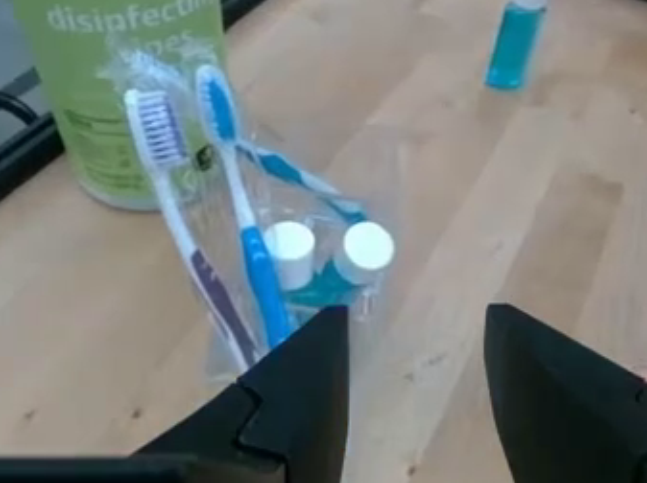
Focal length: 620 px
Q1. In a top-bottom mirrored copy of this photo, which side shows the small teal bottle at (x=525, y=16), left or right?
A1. Right

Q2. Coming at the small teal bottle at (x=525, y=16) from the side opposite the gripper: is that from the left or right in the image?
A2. Right

